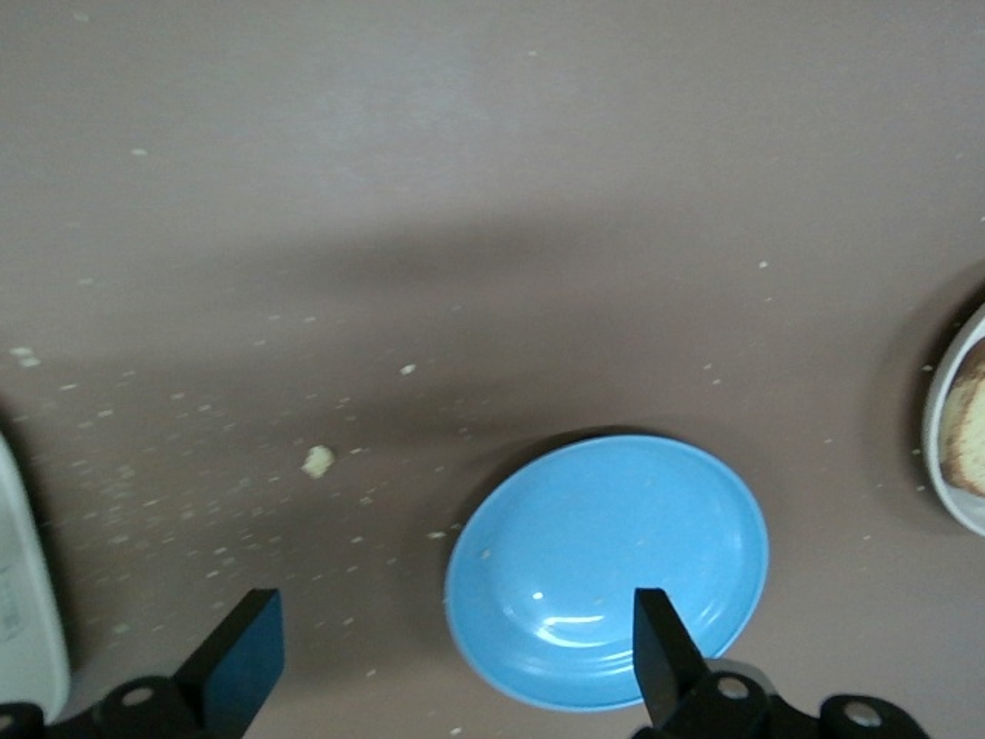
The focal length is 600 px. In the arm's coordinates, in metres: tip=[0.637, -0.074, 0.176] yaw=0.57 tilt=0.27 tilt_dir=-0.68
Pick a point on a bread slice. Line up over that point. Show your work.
Bread slice: at (962, 419)
Where the gripper would land: (449, 378)
Error right in the image ≈ 0.306 m
Error up in the image ≈ -0.037 m
Image right, in the arm's axes = (cos(yaw), sin(yaw)) = (cos(0.57), sin(0.57)) = (0.842, 0.540)
Image up, in the arm's axes = (-sin(yaw), cos(yaw)) = (-0.540, 0.842)
Move = error right × image right + error up × image up = 0.306 × (0.842, 0.540) + (-0.037) × (-0.540, 0.842) = (0.278, 0.134) m
Goal = tip + move = (0.637, -0.074) + (0.278, 0.134) = (0.915, 0.060) m
Length of the move = √(0.278² + 0.134²) = 0.309 m
Already lined up (within 0.02 m)? 0.309 ≥ 0.02, so no
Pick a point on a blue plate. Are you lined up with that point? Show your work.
Blue plate: at (607, 516)
Where the gripper would land: (449, 378)
Error right in the image ≈ 0.091 m
Error up in the image ≈ -0.093 m
Image right, in the arm's axes = (cos(yaw), sin(yaw)) = (cos(0.57), sin(0.57)) = (0.842, 0.540)
Image up, in the arm's axes = (-sin(yaw), cos(yaw)) = (-0.540, 0.842)
Move = error right × image right + error up × image up = 0.091 × (0.842, 0.540) + (-0.093) × (-0.540, 0.842) = (0.127, -0.029) m
Goal = tip + move = (0.637, -0.074) + (0.127, -0.029) = (0.764, -0.103) m
Length of the move = √(0.127² + (-0.029)²) = 0.130 m
Lined up (within 0.02 m)? 0.130 ≥ 0.02, so no
